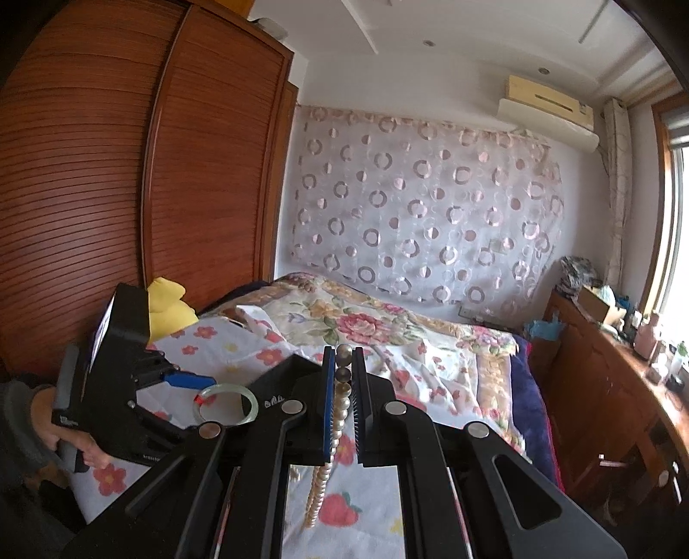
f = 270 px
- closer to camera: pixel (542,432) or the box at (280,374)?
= box at (280,374)
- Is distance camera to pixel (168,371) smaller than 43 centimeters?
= Yes
